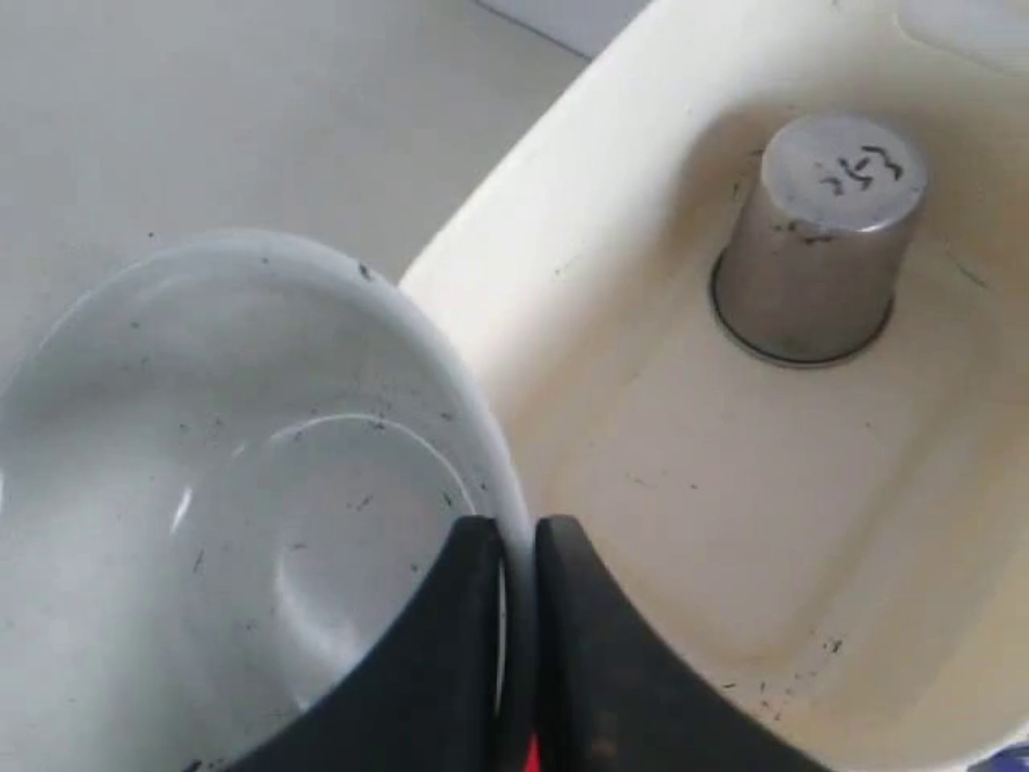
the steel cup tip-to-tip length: 0.100 metres.
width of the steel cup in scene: 0.063 metres.
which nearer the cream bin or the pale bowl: The pale bowl.
